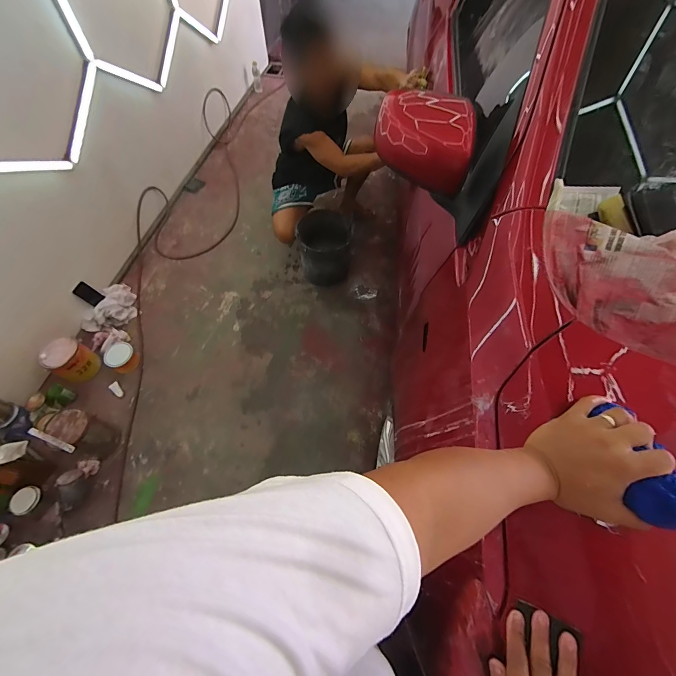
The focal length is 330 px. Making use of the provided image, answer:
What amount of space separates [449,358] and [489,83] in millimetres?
1915

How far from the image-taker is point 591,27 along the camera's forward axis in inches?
21.45

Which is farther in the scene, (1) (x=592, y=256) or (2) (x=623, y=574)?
(1) (x=592, y=256)

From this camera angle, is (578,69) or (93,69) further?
(93,69)

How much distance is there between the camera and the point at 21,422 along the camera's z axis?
4.559ft

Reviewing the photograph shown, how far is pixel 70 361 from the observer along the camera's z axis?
4.839 ft

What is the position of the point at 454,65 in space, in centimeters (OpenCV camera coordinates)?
(38.0, -88.6, 106.2)

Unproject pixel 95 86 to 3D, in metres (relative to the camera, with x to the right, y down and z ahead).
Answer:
(-1.105, -1.146, 1.492)

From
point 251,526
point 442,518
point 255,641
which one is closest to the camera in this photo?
point 255,641

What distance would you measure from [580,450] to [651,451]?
6.9 centimetres

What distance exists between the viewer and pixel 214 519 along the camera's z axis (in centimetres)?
16.4

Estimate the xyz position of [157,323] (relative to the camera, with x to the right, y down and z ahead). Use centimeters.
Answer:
(-95.3, -7.6, 172.9)

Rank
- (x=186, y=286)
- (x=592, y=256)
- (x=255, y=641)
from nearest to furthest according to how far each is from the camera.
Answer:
(x=255, y=641), (x=592, y=256), (x=186, y=286)

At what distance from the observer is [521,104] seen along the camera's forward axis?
1.983 ft

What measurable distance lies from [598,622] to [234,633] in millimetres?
489

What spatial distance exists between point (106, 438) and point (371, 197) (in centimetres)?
200.4

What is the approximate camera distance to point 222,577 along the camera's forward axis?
139 mm

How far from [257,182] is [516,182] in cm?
202.8

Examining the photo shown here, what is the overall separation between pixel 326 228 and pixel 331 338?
55.8 centimetres

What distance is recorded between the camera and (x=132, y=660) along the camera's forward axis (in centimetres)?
10.3

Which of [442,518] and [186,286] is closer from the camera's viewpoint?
[442,518]

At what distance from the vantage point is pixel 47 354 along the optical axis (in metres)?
1.461

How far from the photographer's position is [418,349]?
766mm
